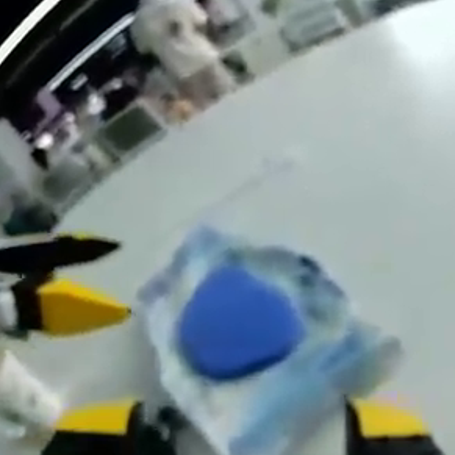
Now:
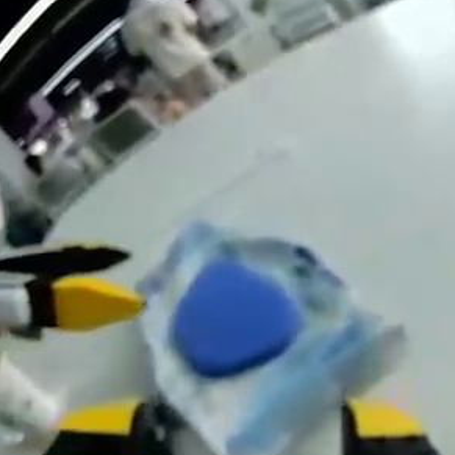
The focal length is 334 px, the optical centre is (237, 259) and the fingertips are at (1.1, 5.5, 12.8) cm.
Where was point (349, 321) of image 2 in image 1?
[348, 332]
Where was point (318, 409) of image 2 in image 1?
[318, 414]
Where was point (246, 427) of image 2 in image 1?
[248, 430]
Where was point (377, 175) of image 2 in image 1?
[381, 187]
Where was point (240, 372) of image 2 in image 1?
[243, 377]
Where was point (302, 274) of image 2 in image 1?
[306, 283]
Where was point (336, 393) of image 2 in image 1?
[336, 399]
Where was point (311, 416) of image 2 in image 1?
[311, 421]
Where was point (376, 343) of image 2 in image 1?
[374, 353]
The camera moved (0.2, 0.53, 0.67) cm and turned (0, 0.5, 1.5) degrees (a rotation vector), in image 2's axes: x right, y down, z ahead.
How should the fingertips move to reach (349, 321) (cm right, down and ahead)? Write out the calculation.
In image 1: (348, 332)
Lens distortion: small
With the camera's turn undone = (348, 332) rotated by (0, -0.5, -1.5) degrees = (347, 329)
Disparity in y = 329 - 321 = 8 px, too small to triangulate
Estimated depth ≈ 15.9 cm
Right of the camera ≈ 5.6 cm
Down from the camera ≈ 3.1 cm
Offset = (right, down, depth) - fingertips = (5.6, 3.1, 15.9) - (1.1, 5.5, 12.8) = (4.5, -2.4, 3.1) cm
Between the fingers? no
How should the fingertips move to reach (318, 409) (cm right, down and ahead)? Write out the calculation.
In image 1: (318, 414)
Lens distortion: too large to triangulate
Estimated depth ≈ 14.2 cm
Right of the camera ≈ 3.8 cm
Down from the camera ≈ 7.0 cm
Offset = (right, down, depth) - fingertips = (3.8, 7.0, 14.2) - (1.1, 5.5, 12.8) = (2.7, 1.5, 1.4) cm
Between the fingers? maybe
